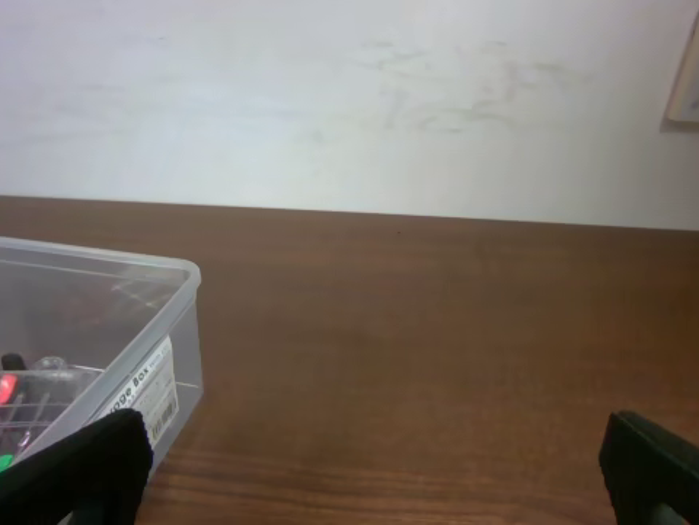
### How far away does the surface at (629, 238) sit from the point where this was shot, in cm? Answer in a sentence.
Along the camera's viewing axis, the surface at (629, 238) is 58.1 cm out.

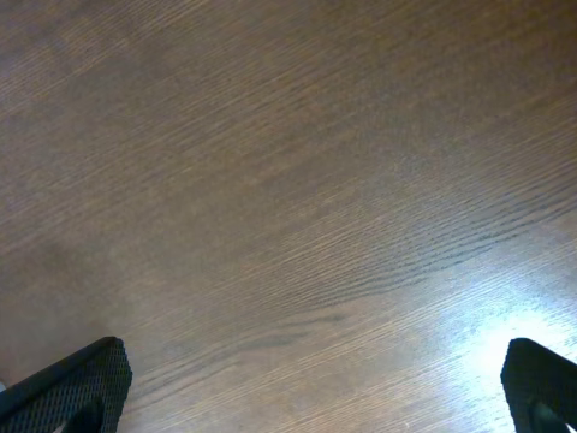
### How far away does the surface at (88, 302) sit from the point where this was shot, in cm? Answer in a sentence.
Along the camera's viewing axis, the surface at (88, 302) is 35.2 cm out.

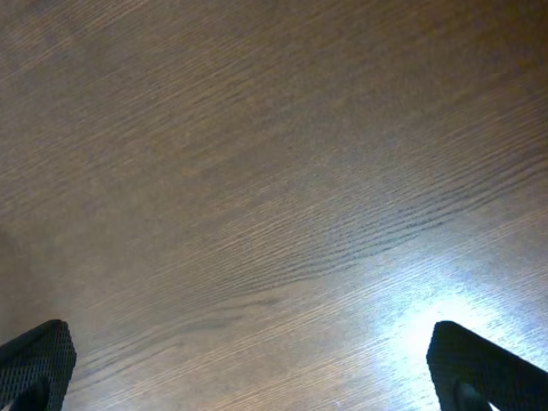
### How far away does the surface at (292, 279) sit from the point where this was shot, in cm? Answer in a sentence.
Along the camera's viewing axis, the surface at (292, 279) is 33.3 cm out.

